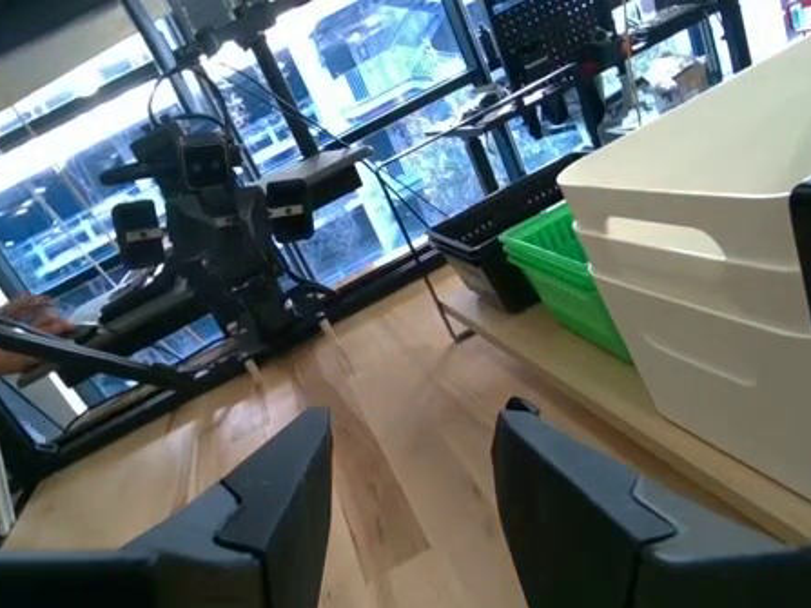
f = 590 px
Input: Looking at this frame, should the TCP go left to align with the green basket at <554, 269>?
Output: No.
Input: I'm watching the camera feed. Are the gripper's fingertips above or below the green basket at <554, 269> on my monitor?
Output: Below.
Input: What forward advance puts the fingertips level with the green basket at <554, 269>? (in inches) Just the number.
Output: 9
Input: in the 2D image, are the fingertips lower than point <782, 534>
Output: No.
